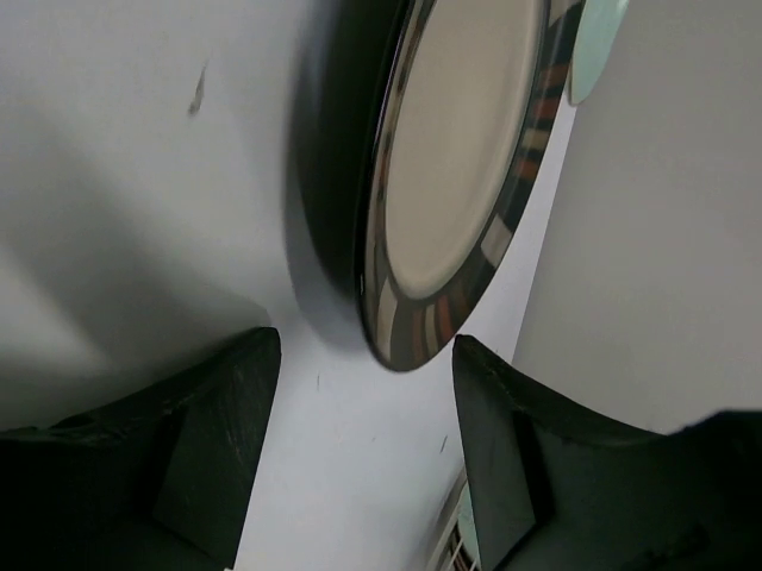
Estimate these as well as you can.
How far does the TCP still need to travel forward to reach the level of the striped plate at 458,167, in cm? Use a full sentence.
Projected onto the approach axis, the distance from the fingertips to the striped plate at 458,167 comes to 10.5 cm.
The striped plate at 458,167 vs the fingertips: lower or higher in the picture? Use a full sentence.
In the picture, the striped plate at 458,167 appears higher than the fingertips.
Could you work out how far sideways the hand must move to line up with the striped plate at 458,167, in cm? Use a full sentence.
With respect to the gripper tips, the lateral displacement of the striped plate at 458,167 is 4.2 cm to the right.
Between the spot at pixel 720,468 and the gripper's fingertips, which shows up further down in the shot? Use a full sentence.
In the shot, the spot at pixel 720,468 appears further down.
